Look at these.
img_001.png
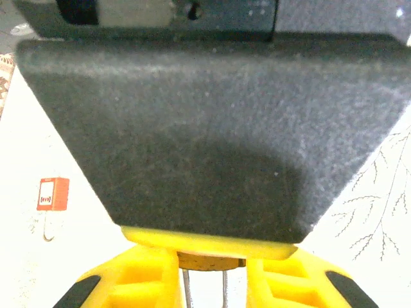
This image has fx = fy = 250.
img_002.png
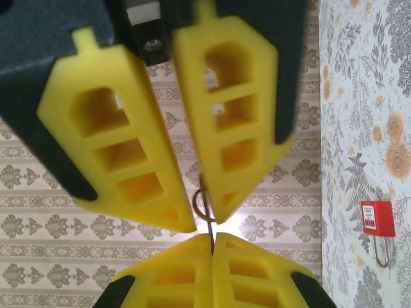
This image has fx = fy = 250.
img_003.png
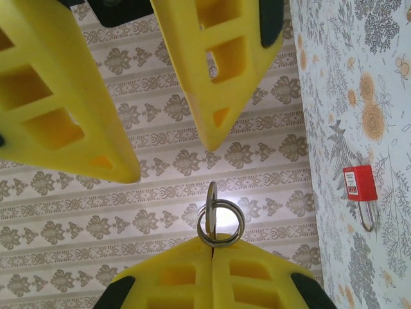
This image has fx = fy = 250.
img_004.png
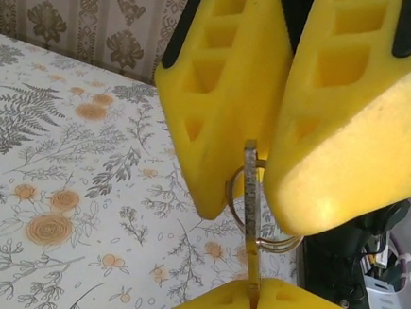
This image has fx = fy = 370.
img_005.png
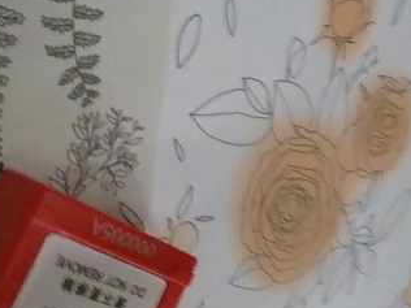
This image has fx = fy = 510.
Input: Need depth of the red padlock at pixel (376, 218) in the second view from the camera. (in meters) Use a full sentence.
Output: The red padlock at pixel (376, 218) in the second view lies at roughly 0.323m from the camera.
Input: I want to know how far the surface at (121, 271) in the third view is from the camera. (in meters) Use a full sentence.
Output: The estimated depth of the surface at (121, 271) in the third view from the camera is 0.691m.
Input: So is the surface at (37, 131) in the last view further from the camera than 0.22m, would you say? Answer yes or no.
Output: No.
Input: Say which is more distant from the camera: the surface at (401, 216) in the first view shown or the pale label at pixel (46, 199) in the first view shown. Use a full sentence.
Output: Between the surface at (401, 216) in the first view shown and the pale label at pixel (46, 199) in the first view shown, the object deeper in the scene is the pale label at pixel (46, 199) in the first view shown.
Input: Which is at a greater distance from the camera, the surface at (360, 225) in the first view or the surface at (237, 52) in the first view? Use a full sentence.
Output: Of the surface at (360, 225) in the first view and the surface at (237, 52) in the first view, the one farther from the camera is the surface at (360, 225) in the first view.
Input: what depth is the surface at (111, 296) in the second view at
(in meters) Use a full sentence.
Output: Relative to the camera, the surface at (111, 296) in the second view sits at a depth of 0.056m.
